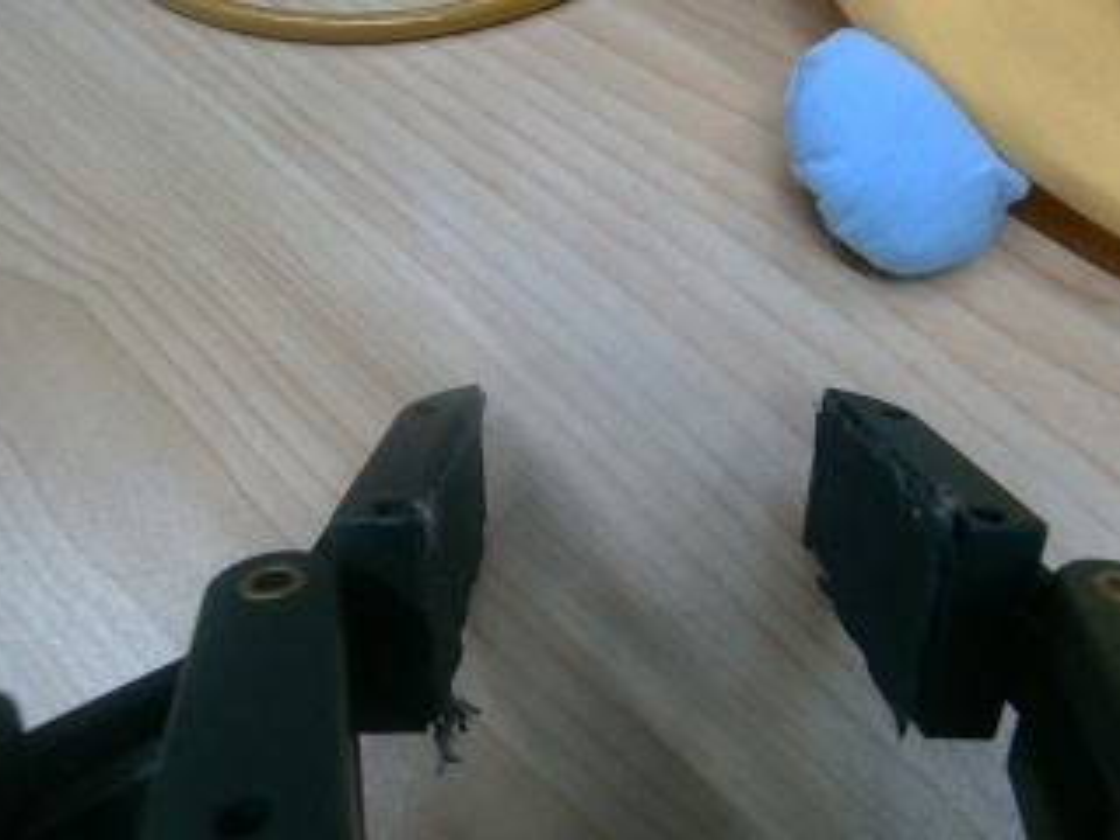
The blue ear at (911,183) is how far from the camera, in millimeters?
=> 118
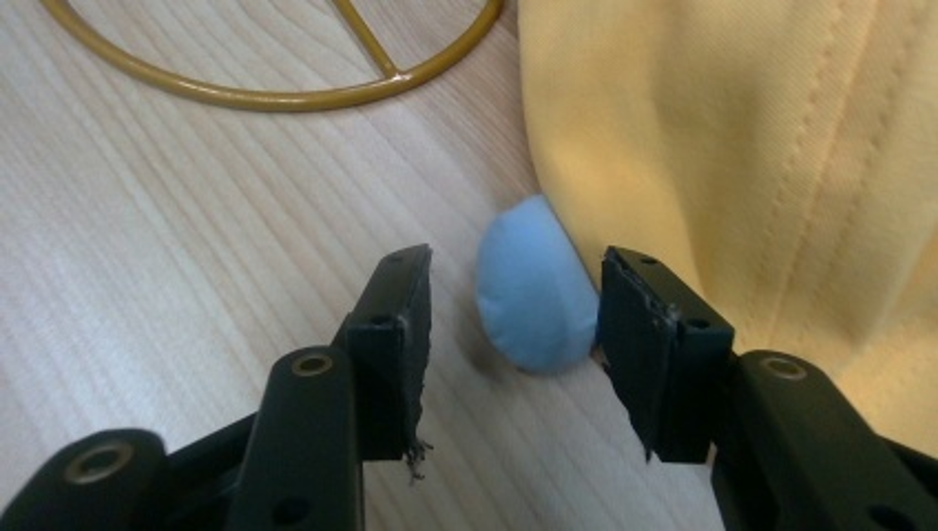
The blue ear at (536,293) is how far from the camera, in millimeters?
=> 117
